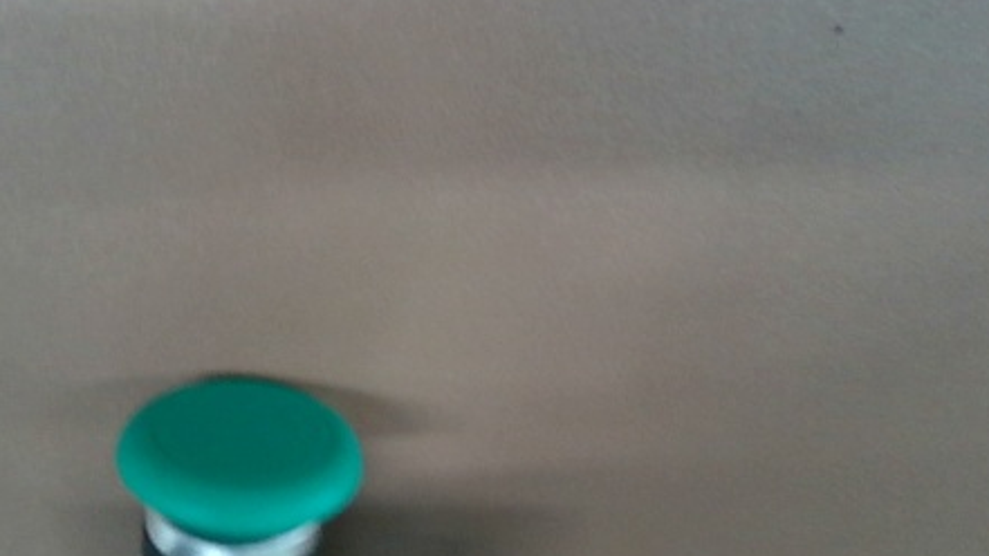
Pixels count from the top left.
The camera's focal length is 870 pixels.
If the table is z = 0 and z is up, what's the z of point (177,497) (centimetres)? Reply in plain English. It's 3.0 cm up.
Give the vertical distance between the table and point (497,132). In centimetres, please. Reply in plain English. Its height is 0.0 cm.
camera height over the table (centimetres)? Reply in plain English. It's 13.8 cm up.
